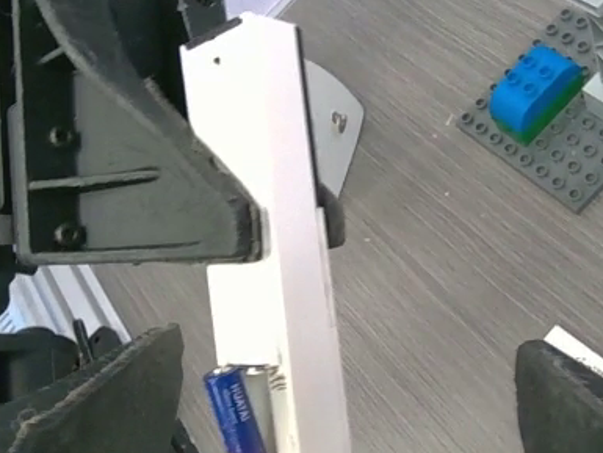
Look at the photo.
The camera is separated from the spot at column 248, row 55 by 7.1 in.
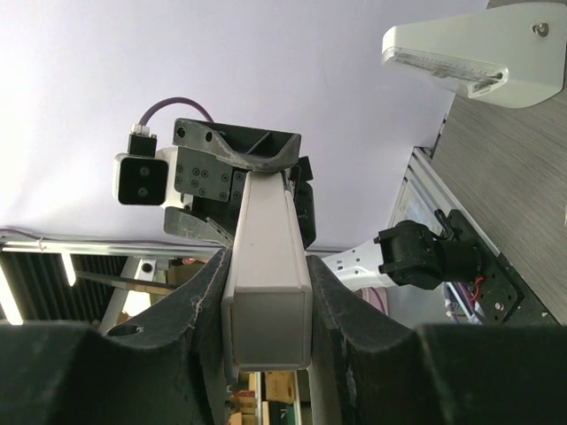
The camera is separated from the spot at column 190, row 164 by 12.1 in.
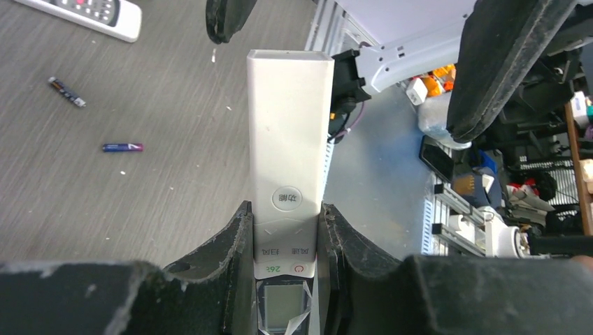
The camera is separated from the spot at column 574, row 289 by 1.3 in.
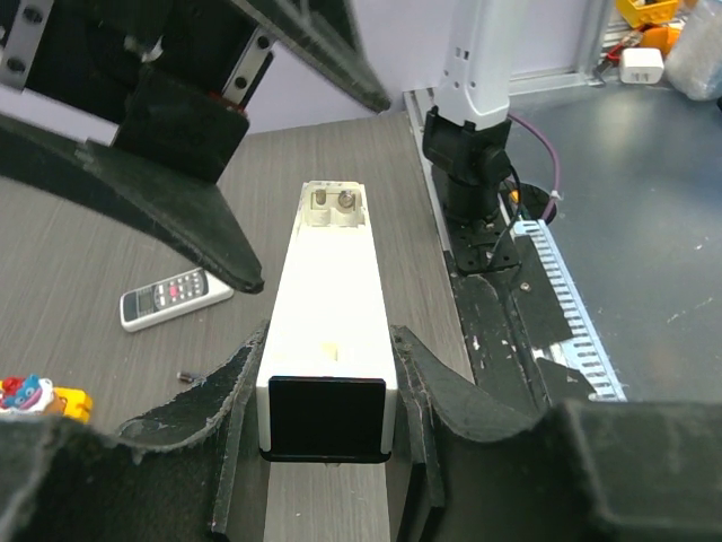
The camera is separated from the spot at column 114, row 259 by 25.4 in.
